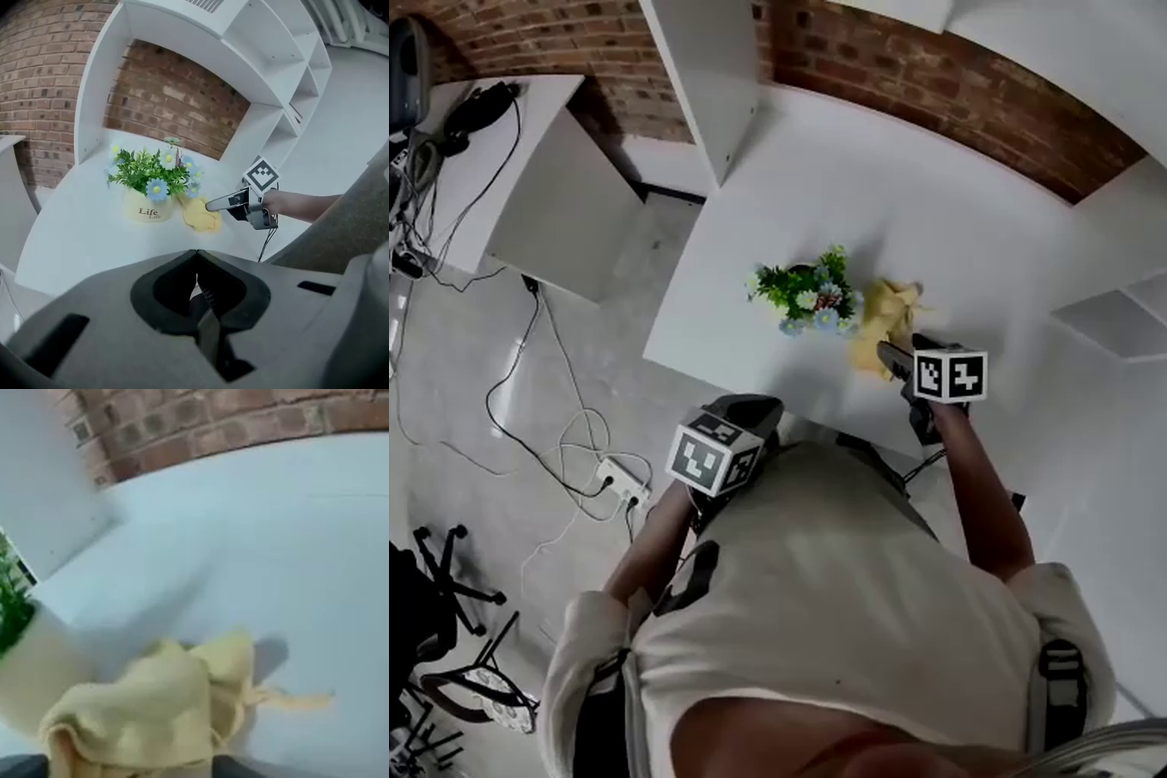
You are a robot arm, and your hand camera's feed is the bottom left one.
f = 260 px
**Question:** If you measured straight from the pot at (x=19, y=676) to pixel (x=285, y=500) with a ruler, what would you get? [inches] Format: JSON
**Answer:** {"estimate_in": 15}

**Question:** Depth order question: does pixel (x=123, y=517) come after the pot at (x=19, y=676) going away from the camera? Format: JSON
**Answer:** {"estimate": true}

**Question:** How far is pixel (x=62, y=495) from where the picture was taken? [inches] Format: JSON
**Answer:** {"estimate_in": 19}

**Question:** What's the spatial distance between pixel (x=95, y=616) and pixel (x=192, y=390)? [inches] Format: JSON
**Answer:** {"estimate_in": 17}

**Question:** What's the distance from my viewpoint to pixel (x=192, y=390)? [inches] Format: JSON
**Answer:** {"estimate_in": 17}

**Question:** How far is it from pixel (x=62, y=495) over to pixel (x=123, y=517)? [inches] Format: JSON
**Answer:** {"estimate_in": 6}

